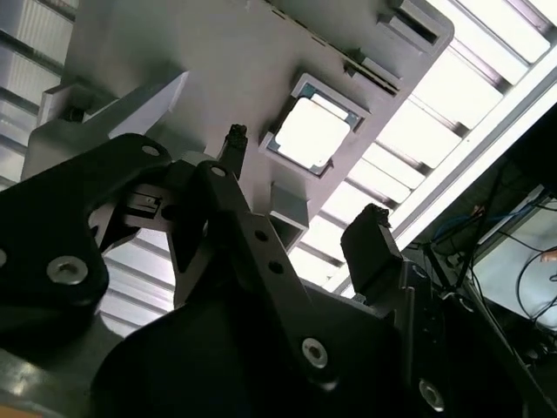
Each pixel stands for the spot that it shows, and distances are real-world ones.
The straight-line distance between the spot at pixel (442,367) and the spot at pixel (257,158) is 21.6 centimeters.
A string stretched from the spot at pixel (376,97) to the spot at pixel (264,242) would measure 19.4 centimeters.
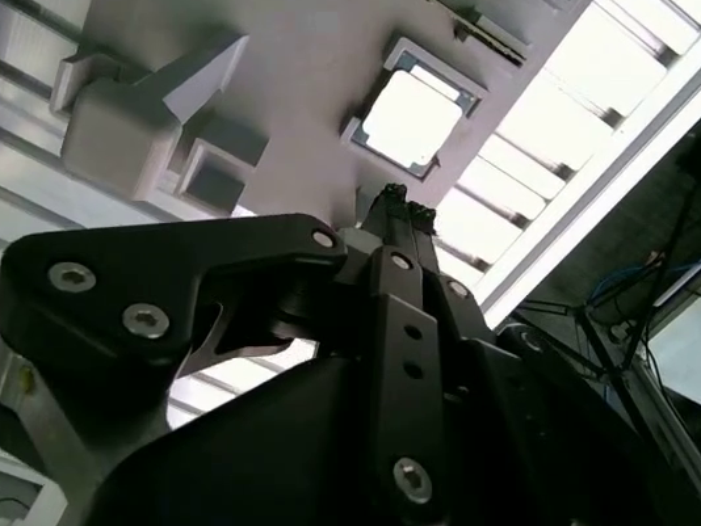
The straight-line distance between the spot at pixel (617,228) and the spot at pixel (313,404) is 137.2 centimeters.
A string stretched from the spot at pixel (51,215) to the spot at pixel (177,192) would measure 12.1 centimeters.
